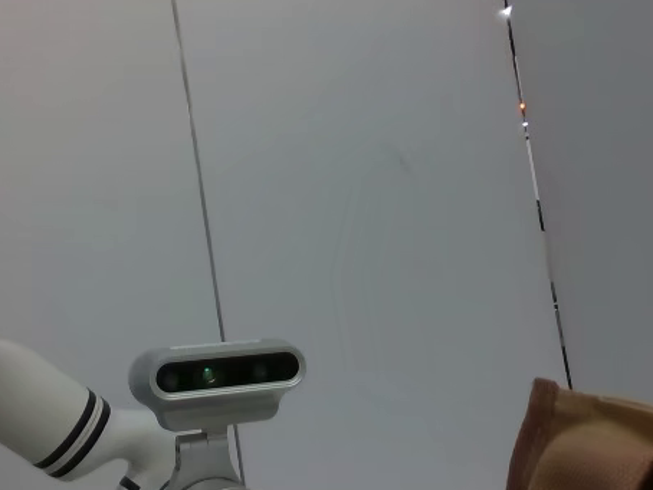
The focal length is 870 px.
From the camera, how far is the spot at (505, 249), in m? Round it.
Approximately 1.04m.
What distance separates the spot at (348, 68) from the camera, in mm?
Approximately 1005mm.
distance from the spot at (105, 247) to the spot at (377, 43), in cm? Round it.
Approximately 39cm.
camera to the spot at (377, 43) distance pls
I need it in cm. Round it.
Approximately 102cm.
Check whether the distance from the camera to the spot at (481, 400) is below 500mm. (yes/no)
No.
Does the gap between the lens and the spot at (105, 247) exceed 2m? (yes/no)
No.
